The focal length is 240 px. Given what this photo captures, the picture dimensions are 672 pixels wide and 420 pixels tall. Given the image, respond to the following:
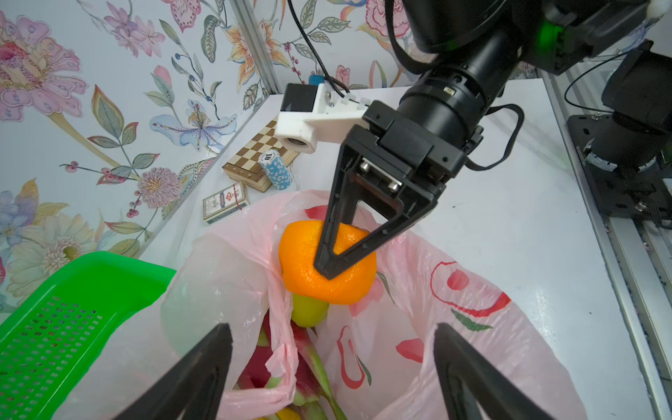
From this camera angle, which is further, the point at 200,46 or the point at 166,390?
the point at 200,46

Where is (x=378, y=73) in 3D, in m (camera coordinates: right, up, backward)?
(0.133, 0.351, -0.677)

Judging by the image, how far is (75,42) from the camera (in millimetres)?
390

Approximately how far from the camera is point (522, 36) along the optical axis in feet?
0.534

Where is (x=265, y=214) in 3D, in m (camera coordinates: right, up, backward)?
(-0.062, -0.009, -0.217)

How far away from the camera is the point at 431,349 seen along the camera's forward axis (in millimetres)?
139

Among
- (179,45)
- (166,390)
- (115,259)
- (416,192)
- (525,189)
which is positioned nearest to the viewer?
(166,390)

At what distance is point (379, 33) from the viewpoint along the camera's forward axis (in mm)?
603

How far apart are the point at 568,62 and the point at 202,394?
25.8cm

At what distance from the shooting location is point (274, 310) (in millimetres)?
176

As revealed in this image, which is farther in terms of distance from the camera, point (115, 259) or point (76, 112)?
point (76, 112)

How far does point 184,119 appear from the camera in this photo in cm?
57.2

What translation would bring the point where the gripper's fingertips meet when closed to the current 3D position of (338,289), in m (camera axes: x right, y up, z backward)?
(0.005, -0.003, -0.064)

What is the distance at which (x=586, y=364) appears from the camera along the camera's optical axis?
0.230 metres

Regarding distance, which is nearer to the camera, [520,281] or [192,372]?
[192,372]

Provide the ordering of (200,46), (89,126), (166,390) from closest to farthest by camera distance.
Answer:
1. (166,390)
2. (89,126)
3. (200,46)

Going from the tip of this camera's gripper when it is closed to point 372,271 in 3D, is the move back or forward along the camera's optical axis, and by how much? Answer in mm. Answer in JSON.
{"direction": "forward", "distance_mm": 70}

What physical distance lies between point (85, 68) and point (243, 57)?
0.392 m

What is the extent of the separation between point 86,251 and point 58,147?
0.567 feet

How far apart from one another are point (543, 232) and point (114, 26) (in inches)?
30.47

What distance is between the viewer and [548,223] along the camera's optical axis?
1.045 ft

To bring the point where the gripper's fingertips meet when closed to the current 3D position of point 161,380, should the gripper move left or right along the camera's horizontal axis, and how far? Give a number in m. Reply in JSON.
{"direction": "left", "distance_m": 0.047}

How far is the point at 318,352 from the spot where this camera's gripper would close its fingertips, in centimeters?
19.5

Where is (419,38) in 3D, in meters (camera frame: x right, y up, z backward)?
(0.058, 0.103, -0.156)

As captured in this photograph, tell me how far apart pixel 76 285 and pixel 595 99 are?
0.911 meters

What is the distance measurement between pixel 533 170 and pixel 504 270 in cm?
18.0

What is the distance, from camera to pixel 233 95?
27.26 inches
